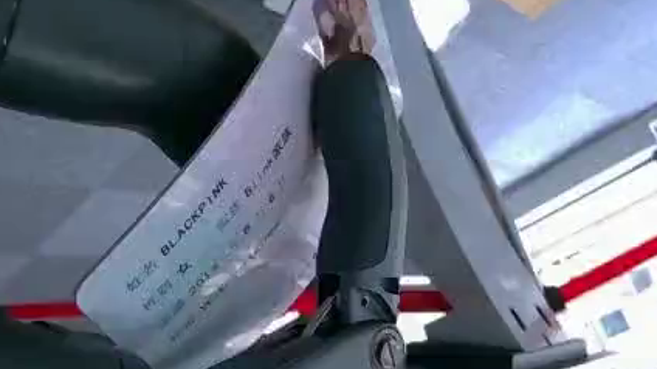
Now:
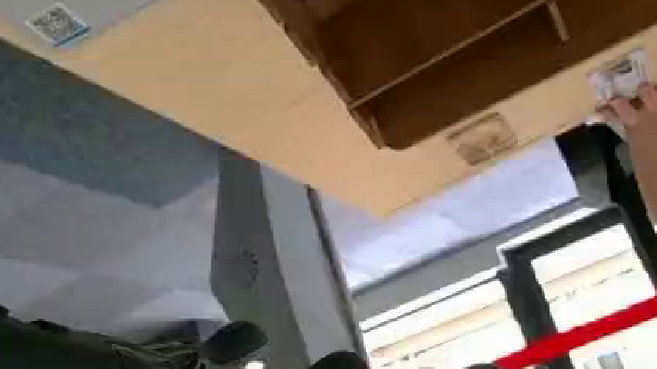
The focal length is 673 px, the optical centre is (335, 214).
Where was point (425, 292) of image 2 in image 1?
[572, 186]
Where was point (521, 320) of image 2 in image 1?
out of view
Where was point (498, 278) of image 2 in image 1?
[655, 159]
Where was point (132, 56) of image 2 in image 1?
out of view
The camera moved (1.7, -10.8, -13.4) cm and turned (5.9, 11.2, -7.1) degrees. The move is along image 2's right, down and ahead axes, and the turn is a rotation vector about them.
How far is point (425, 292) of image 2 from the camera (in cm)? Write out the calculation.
Same point in image 1: (572, 186)
Lens distortion: small
Corrected for the turn = (572, 186) rotated by (-5.9, -11.2, 7.1) degrees = (430, 275)
Parallax in y = 275 - 292 = -17 px
Pixels from centre = 275 - 214 = 61 px
Depth = (focal length · move down - pixels from centre · move ahead) / parallax = (673 · (-10.8) - 61 · (-13.4)) / (-17) = (-7268.4 - (-817.4)) / (-17) = -6451 / (-17) = 379.5 cm
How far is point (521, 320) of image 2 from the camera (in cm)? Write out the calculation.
Same point in image 1: out of view, so can't triangulate
Depth by eye ≈ 370.7 cm
